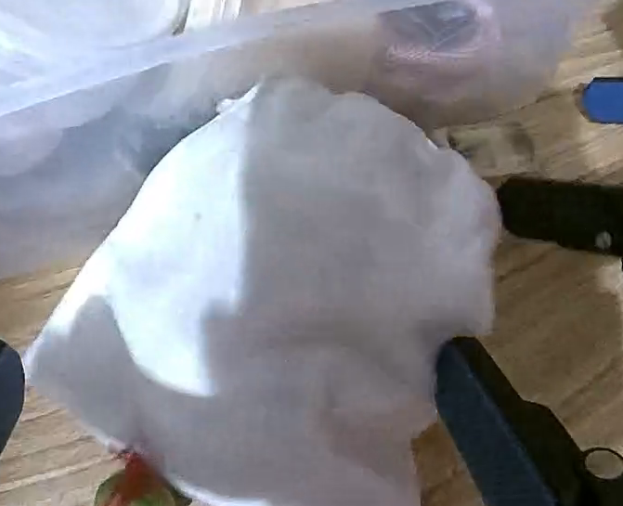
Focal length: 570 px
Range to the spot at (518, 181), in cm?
15.6
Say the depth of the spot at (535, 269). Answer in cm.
18.4
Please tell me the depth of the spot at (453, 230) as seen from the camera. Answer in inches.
4.2
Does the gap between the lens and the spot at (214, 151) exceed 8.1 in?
no
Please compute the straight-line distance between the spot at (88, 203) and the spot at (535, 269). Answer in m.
0.143
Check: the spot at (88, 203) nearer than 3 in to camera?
no
